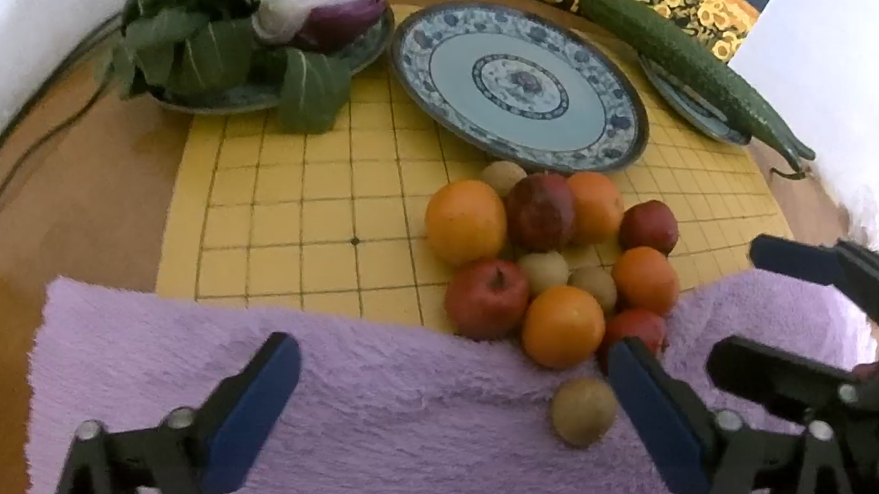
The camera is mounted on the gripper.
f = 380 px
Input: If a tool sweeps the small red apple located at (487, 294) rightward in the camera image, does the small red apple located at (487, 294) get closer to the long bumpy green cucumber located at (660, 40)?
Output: yes
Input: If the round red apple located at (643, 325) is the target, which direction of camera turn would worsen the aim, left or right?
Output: left
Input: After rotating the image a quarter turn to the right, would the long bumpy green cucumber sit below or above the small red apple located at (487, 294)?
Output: below
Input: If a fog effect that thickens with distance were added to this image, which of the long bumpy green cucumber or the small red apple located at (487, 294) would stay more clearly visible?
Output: the small red apple
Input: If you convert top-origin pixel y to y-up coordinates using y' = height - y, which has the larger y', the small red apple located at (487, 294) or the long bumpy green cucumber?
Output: the long bumpy green cucumber
